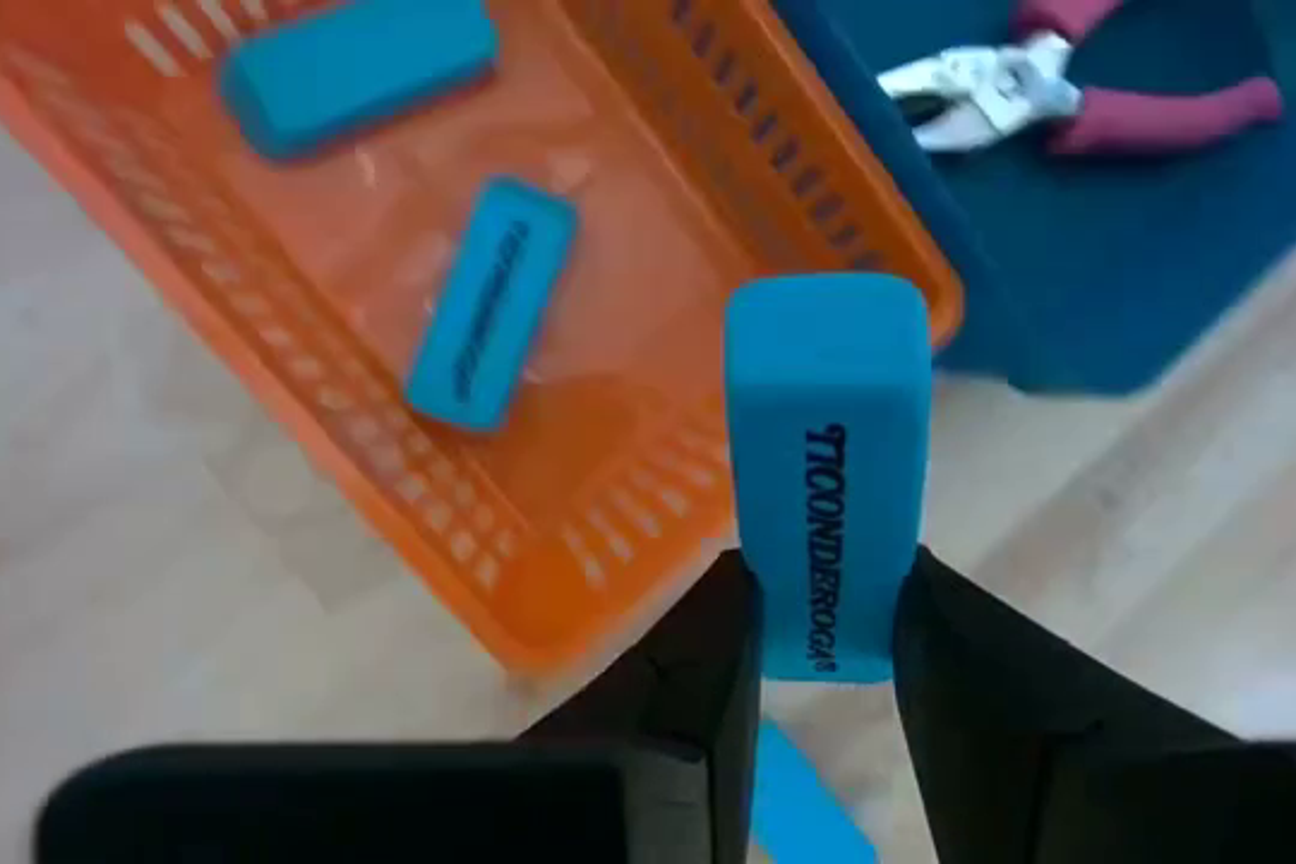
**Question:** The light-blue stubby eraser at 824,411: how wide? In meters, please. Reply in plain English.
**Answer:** To fit around the light-blue stubby eraser at 824,411, the fingers should spread 0.019 m.

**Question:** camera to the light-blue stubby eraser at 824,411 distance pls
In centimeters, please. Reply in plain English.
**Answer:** From the viewpoint of this photo, the light-blue stubby eraser at 824,411 is 7.3 cm away.

